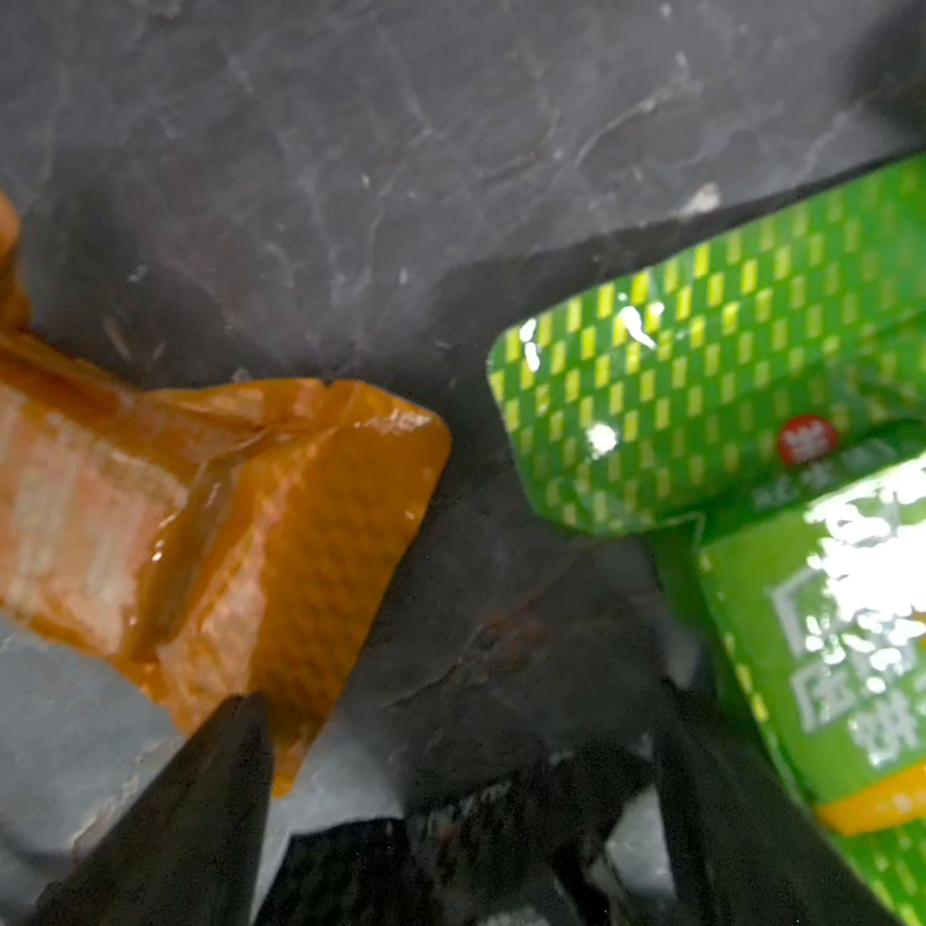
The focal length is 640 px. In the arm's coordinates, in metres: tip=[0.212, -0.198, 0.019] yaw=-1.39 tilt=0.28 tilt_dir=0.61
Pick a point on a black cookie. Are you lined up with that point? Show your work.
Black cookie: pixel (469, 869)
Going straight down, the gripper lands at: (459, 689)
Error right in the image ≈ 0.003 m
Error up in the image ≈ -0.021 m
Image right, in the arm's axes = (cos(yaw), sin(yaw)) = (cos(-1.39), sin(-1.39)) = (0.180, -0.984)
Image up, in the arm's axes = (-sin(yaw), cos(yaw)) = (0.984, 0.180)
Move = error right * image right + error up * image up = 0.003 * (0.180, -0.984) + (-0.021) * (0.984, 0.180) = (-0.020, -0.007) m
Target = tip + move = (0.212, -0.198) + (-0.020, -0.007) = (0.192, -0.205) m
Length of the move = sqrt((-0.020)^2 + (-0.007)^2) = 0.021 m
Lined up (within 0.02 m)? 0.021 >= 0.02, so no
